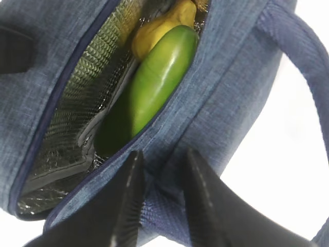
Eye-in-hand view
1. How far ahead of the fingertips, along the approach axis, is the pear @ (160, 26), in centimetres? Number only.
15.2
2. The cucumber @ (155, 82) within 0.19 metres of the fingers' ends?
Yes.
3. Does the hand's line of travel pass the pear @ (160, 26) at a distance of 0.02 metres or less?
No.
